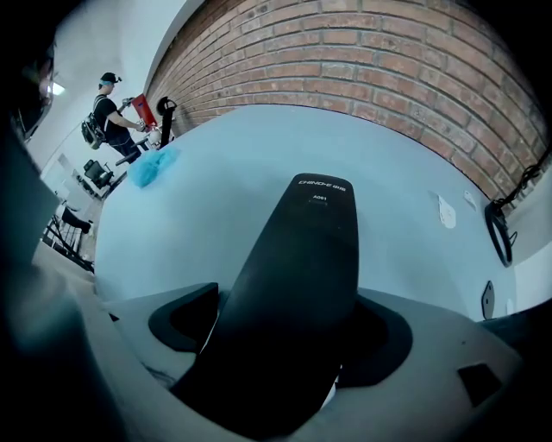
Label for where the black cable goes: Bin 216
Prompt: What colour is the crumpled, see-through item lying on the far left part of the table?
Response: It is light blue.

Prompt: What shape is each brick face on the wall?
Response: Rectangular

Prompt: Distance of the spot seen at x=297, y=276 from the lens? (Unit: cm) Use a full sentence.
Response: Along the camera's viewing axis, the spot seen at x=297, y=276 is 8.8cm out.

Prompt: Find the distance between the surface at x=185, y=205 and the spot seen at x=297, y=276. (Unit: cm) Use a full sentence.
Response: The vector from the surface at x=185, y=205 to the spot seen at x=297, y=276 has a length of 18.3cm.

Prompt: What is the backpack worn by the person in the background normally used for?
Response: It is used for carrying belongings on the back.

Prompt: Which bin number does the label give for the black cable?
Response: The label gives bin 216.

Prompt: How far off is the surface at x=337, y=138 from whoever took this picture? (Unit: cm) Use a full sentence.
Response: In camera coordinates, the surface at x=337, y=138 has a depth of 23.4cm.

